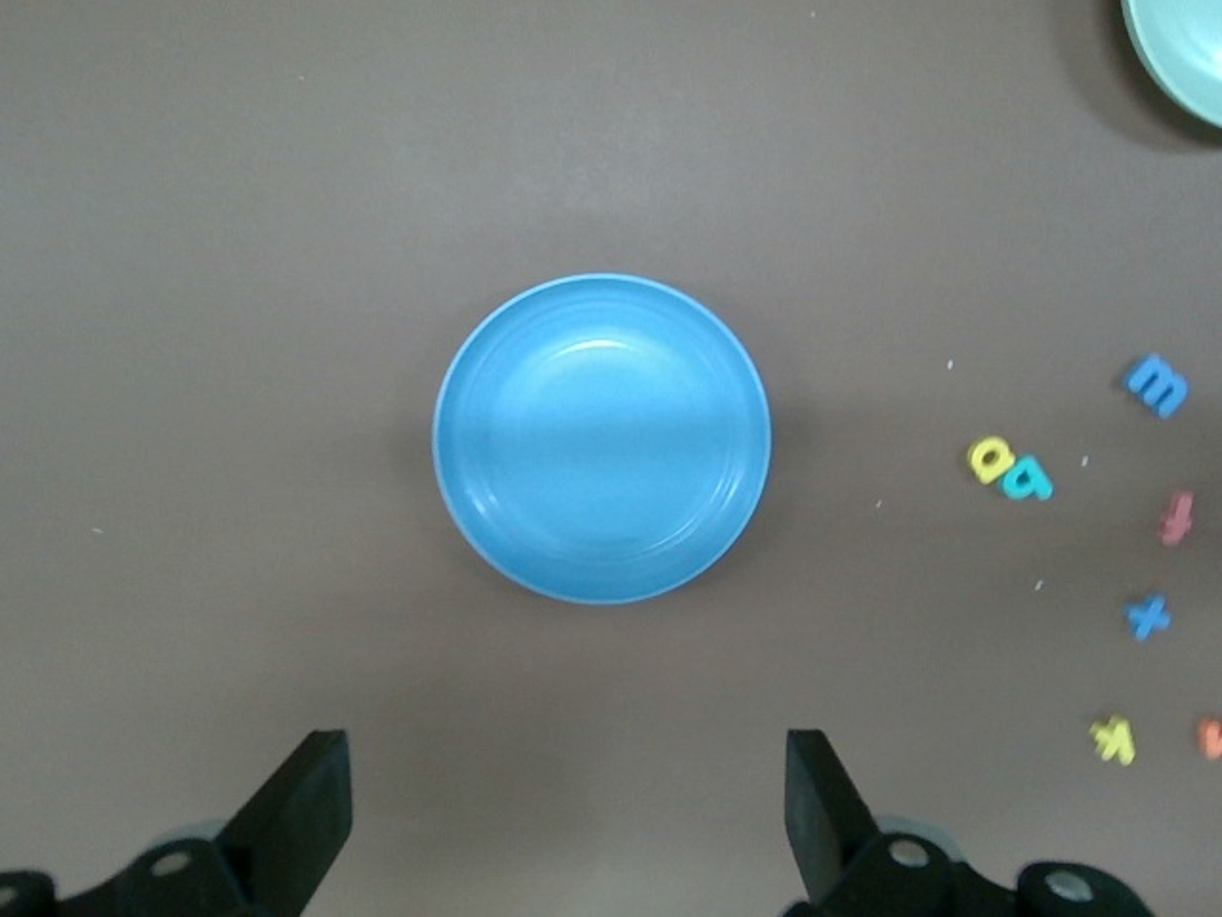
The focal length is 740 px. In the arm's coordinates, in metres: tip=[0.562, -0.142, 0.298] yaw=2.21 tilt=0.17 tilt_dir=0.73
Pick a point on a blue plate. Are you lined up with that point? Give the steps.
Blue plate: at (604, 430)
Where the gripper would land: (591, 443)
Gap right in the image ≈ 0.008 m
Gap up in the image ≈ 0.008 m
Image right, in the arm's axes = (cos(yaw), sin(yaw)) = (cos(2.21), sin(2.21)) = (-0.597, 0.803)
Image up, in the arm's axes = (-sin(yaw), cos(yaw)) = (-0.803, -0.597)
Move = gap right × image right + gap up × image up = 0.008 × (-0.597, 0.803) + 0.008 × (-0.803, -0.597) = (-0.011, 0.002) m
Target = tip + move = (0.562, -0.142) + (-0.011, 0.002) = (0.551, -0.140) m
Length of the move = √((-0.011)² + 0.002²) = 0.011 m
Lined up (within 0.02 m)? 0.011 < 0.02, so yes
